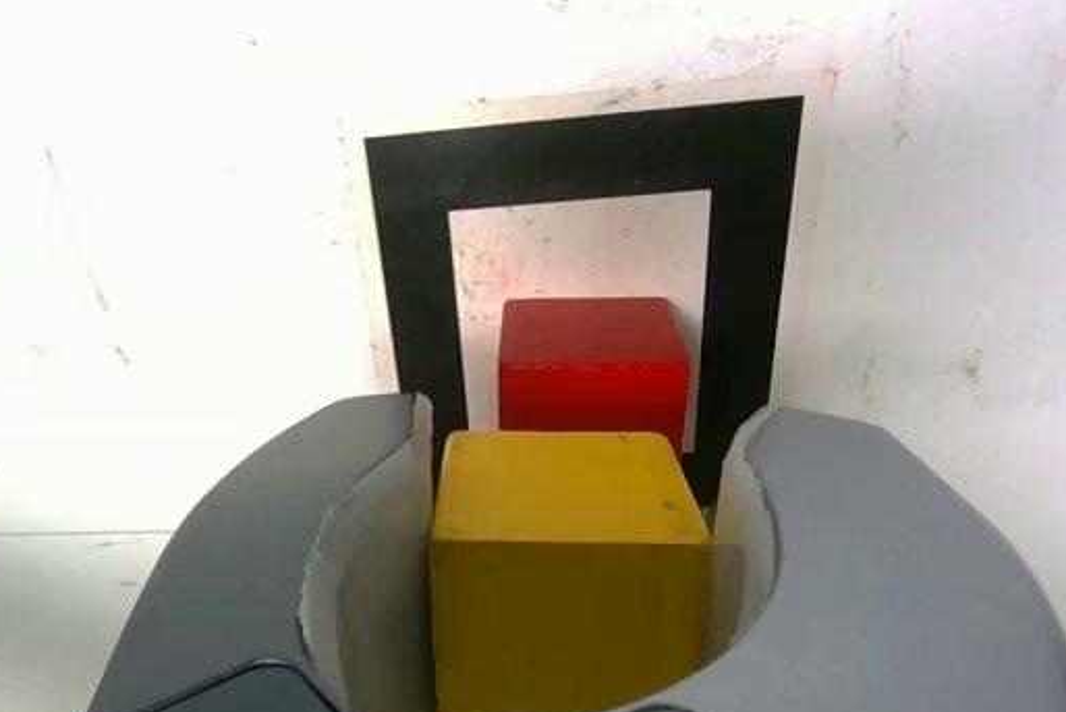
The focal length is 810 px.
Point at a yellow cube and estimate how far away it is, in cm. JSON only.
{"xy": [571, 551], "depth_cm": 11.3}
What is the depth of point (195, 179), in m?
0.198
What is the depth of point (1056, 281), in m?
0.189
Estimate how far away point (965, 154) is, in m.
0.177
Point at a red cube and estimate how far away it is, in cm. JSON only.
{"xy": [590, 364], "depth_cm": 16.9}
